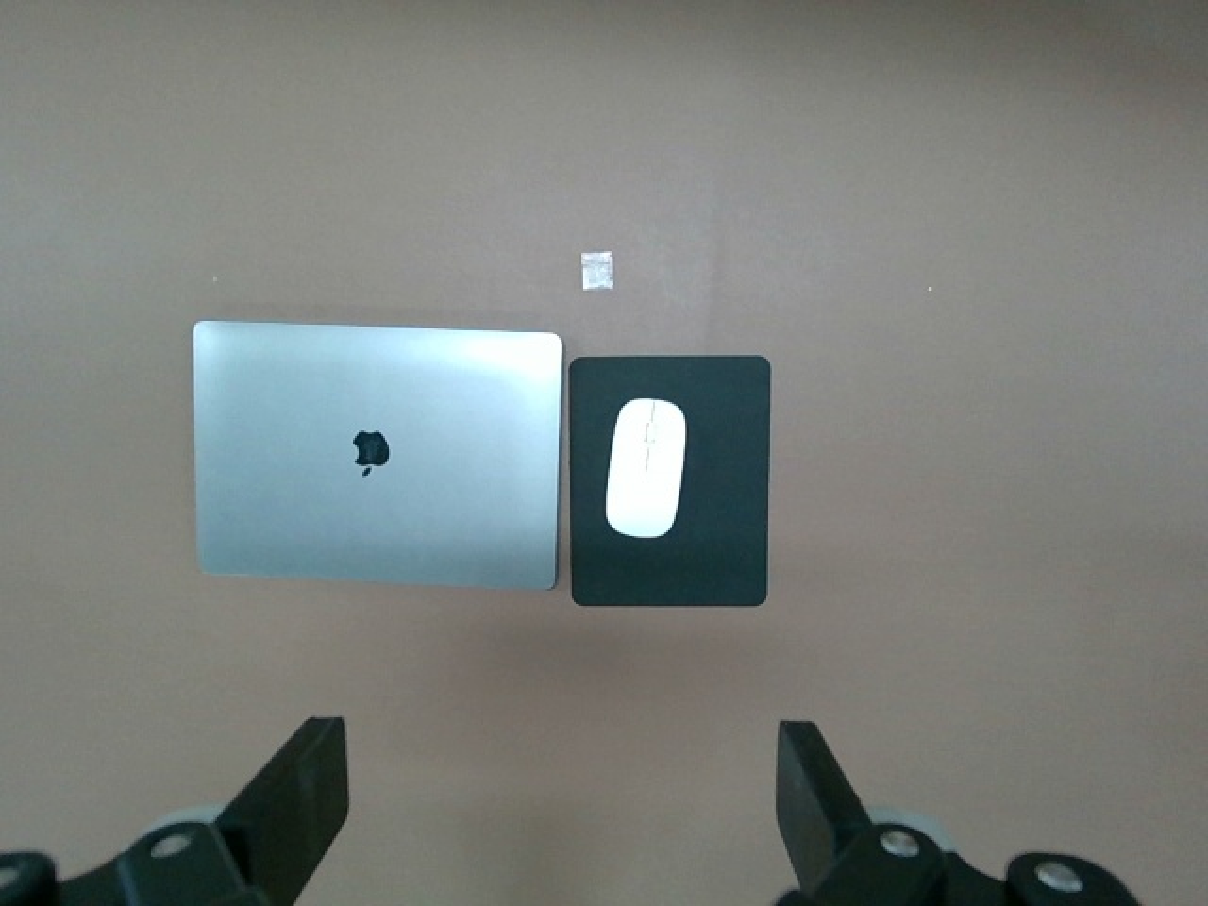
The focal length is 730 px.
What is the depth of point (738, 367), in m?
0.592
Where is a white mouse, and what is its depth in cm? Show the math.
Pixel: (652, 429)
Endpoints: (637, 537), (654, 398)
Size in pixels = √((654 − 637)² + (537 − 398)²) = 140 px
Physical size ≈ 11.5 cm
Distance = focal length × physical size ÷ size in pixels = 730 × 11.5 ÷ 140 = 60.0 cm
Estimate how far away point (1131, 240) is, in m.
0.572
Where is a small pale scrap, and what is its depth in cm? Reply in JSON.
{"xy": [597, 263], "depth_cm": 58.8}
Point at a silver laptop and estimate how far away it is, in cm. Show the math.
Pixel: (380, 453)
Endpoints: (195, 449), (557, 460)
Size in pixels = √((557 − 195)² + (460 − 449)²) = 362 px
Physical size ≈ 30.3 cm
Distance = focal length × physical size ÷ size in pixels = 730 × 30.3 ÷ 362 = 61.1 cm
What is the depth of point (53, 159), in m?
0.594
